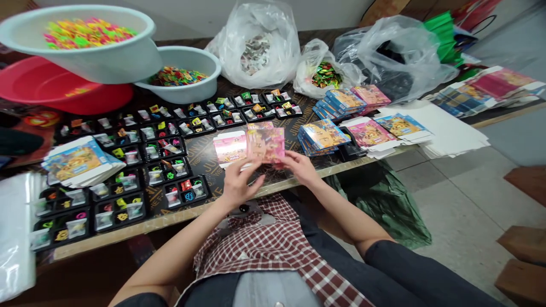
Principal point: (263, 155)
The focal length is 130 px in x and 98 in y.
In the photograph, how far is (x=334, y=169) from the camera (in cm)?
43.7

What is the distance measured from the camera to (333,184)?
58.7 cm

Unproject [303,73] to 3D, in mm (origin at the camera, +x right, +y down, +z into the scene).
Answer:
(166, -448, 549)

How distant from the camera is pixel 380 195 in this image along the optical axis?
2.268 ft

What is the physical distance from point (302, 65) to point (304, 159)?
1.826 ft

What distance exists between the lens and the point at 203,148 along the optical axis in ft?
1.589

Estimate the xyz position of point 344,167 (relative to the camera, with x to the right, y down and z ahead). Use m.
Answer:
(0.273, 0.056, 0.446)

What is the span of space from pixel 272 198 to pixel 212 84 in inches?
25.94

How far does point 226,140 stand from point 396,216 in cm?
92.1

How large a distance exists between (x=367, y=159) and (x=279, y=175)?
0.320 metres

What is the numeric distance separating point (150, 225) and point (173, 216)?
58 millimetres

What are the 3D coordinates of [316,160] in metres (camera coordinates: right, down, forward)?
(0.192, 0.027, 0.478)

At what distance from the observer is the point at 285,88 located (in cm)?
62.4

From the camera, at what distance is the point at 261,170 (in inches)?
17.44

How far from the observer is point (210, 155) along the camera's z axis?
465mm

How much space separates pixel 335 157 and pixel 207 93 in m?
0.618

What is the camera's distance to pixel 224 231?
0.372 metres

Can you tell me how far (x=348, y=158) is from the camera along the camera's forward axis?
0.465 m
